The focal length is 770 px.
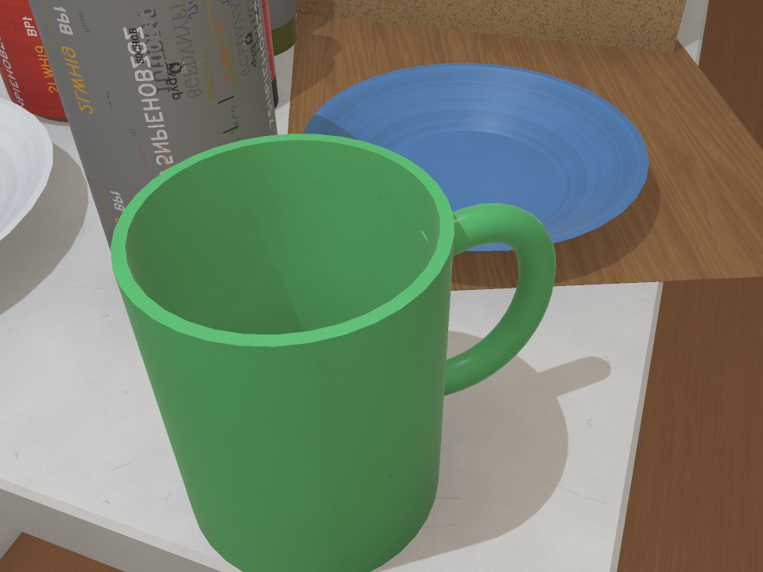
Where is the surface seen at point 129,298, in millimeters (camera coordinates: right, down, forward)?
(-48, 2, 148)

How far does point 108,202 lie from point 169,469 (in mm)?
88

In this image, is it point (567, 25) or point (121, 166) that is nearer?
point (121, 166)

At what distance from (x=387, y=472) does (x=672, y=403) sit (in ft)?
3.956

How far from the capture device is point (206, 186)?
0.617 ft

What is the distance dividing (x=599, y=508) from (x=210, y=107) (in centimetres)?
16.0

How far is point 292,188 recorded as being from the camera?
0.652 ft

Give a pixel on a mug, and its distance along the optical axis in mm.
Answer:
(325, 400), 150 mm

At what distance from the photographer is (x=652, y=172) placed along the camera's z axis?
0.336 meters

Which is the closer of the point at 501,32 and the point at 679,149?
the point at 679,149

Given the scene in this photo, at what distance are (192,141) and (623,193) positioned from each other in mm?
161

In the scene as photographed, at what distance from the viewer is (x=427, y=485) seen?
0.661 feet

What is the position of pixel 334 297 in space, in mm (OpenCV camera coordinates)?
(-14, 3, 224)

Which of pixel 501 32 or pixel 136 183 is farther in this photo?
pixel 501 32

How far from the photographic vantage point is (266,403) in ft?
0.489

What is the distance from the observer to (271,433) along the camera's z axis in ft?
0.509

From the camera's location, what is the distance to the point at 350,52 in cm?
42.8

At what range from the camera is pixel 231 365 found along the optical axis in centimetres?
14.2
